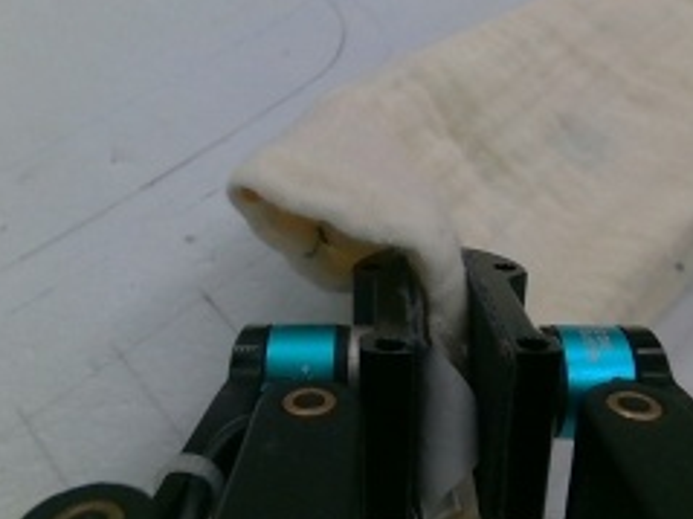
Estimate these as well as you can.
From where the camera sits, does the spot at 462,273 lie nearer than the spot at 485,227? (Y/N)
Y.
Compute the depth of the cloth @ 613,114 in camera coordinates. Measure in inches.
Roughly 5.7 inches.
Could you estimate how much farther the spot at 256,314 is from the camera than the spot at 192,450 (inches)?
Roughly 2.2 inches.
camera to the spot at 303,242 distance pls
Measure in inches.
Roughly 4.3 inches.
How far off is the spot at 158,39 from whoever took this picture (inches)?
Roughly 6.8 inches.
What's the depth to the spot at 68,210 (inches)?
Roughly 5.6 inches.
How far would I have to move to get from the spot at 68,210 to the cloth @ 613,114 in a straight line (inches)?
Roughly 4.9 inches.
